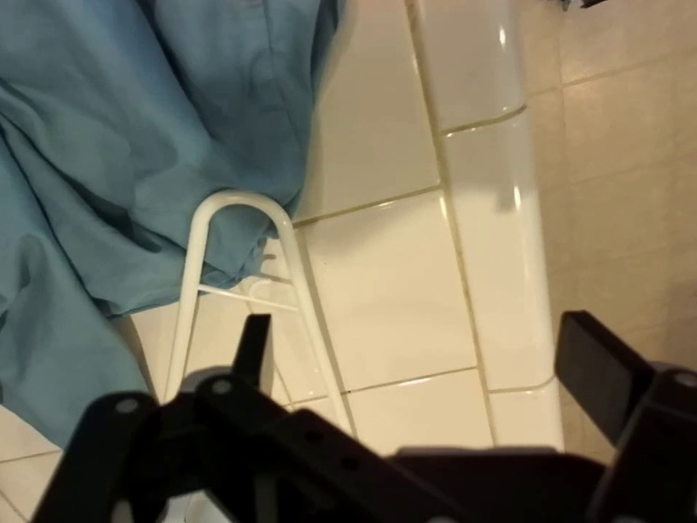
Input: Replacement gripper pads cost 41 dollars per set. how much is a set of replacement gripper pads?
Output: 41 dollars per set
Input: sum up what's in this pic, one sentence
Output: A black robot gripper is over a tiled surface with a rumpled cloth and a white looped bar on it.
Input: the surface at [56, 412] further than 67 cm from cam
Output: no
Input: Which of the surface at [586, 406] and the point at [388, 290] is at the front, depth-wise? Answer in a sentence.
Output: In the depth comparison of the surface at [586, 406] and the point at [388, 290], the closer one is the surface at [586, 406].
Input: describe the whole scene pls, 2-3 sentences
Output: The camera looks down at a glossy cream-tiled surface with a rounded tile edge, and a beige floor is visible past it on the right. A crumpled blue cloth lies on the left, next to a white looped bar with a thin crosspiece. Black gripper parts fill the bottom of the view.
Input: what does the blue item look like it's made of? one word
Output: Fabric
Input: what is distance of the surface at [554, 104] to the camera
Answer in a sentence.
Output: From where the picture was taken, the surface at [554, 104] is about 111.9 cm away.
